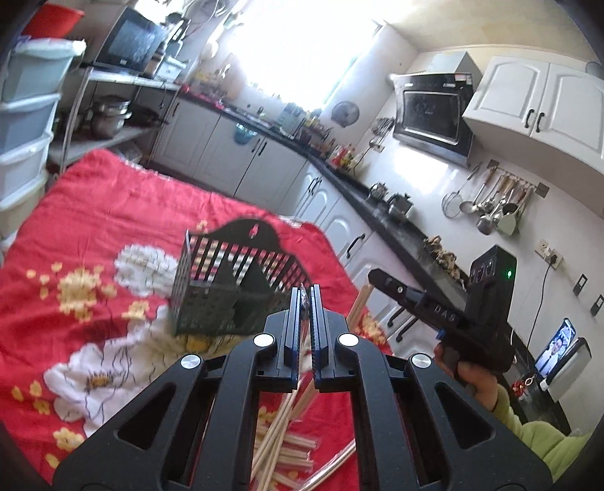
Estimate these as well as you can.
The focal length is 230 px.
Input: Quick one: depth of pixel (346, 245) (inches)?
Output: It's about 40.5 inches away.
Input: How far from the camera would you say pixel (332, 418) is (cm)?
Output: It's 26.7 centimeters away.
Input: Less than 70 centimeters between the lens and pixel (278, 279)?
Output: Yes.
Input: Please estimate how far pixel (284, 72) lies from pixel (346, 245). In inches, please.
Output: That's roughly 80.3 inches.
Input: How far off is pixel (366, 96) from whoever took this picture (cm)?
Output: Estimated at 215.0 centimeters.
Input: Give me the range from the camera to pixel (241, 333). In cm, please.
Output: Maybe 30.8 centimeters.
